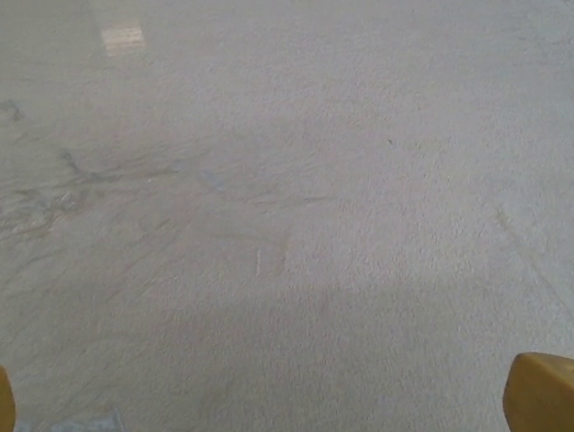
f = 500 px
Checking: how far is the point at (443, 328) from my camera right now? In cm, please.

16.6cm

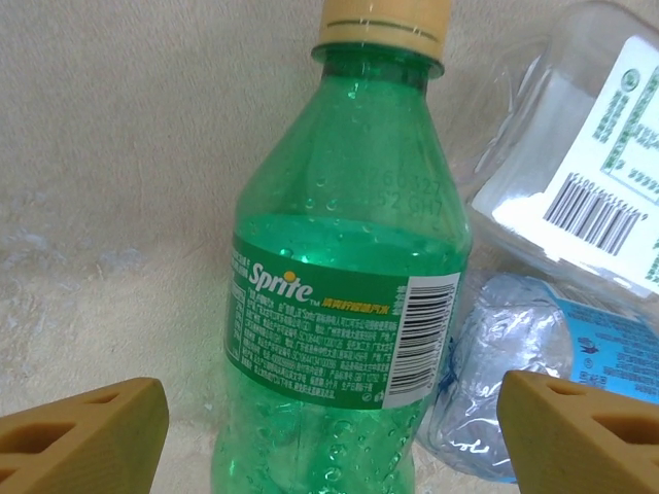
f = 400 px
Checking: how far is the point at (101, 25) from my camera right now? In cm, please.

11.4cm

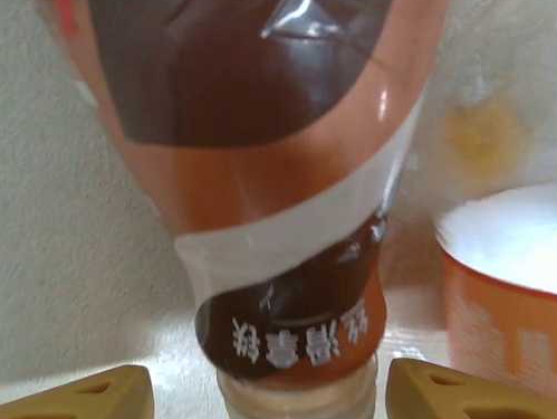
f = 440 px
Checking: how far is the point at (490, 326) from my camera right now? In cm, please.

7.4cm

